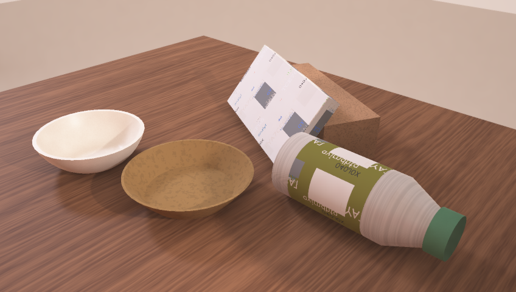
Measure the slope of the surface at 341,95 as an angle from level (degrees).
about 0 degrees
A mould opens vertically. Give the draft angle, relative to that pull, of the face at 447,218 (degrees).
about 75 degrees
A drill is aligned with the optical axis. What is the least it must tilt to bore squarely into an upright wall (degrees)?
about 30 degrees
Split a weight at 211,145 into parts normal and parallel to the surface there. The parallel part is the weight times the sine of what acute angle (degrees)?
about 53 degrees
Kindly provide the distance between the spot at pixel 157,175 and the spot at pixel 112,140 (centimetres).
about 7 centimetres
